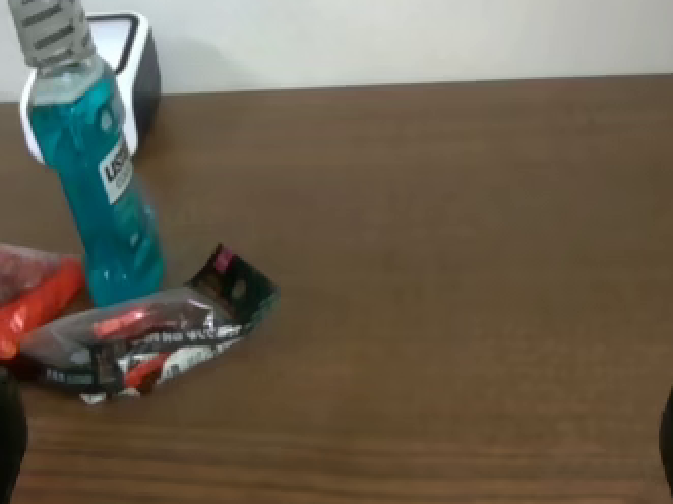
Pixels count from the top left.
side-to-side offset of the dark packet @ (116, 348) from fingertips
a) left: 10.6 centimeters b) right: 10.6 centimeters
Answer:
a)
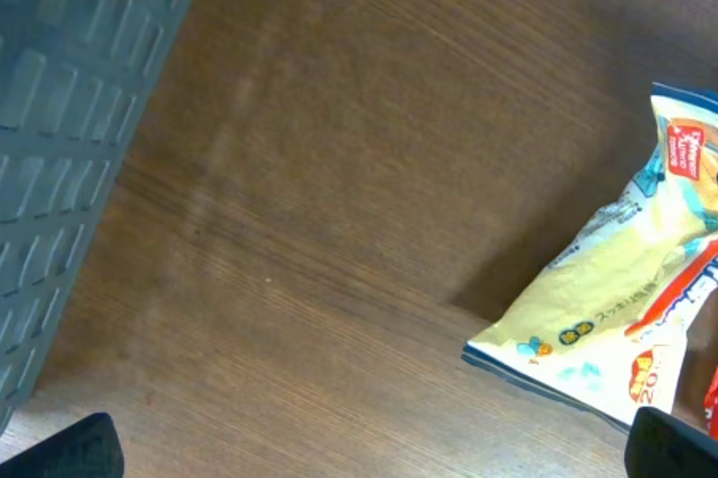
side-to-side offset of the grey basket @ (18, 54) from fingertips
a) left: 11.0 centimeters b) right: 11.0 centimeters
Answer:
a)
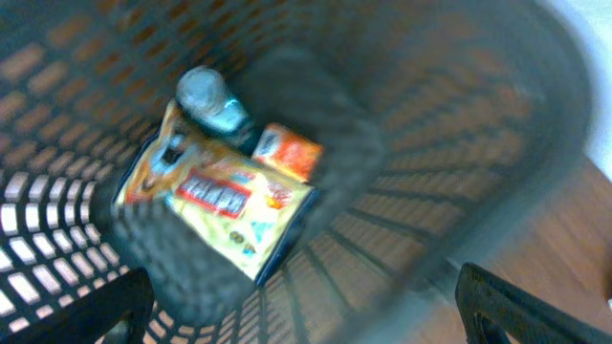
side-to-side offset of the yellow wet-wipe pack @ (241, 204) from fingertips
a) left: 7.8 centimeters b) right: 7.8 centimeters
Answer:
a)
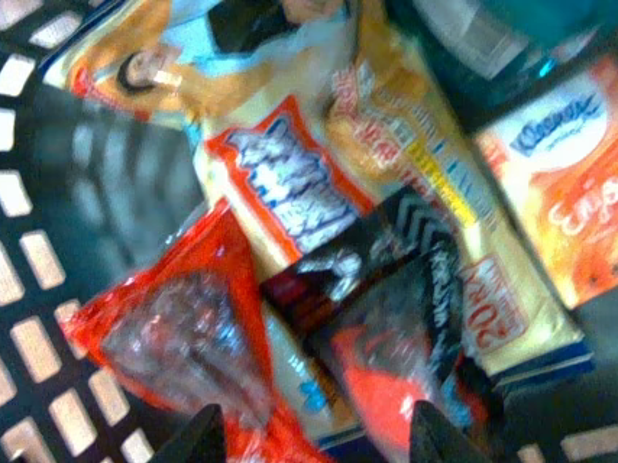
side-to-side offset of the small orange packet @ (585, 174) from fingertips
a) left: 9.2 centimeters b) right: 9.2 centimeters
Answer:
b)
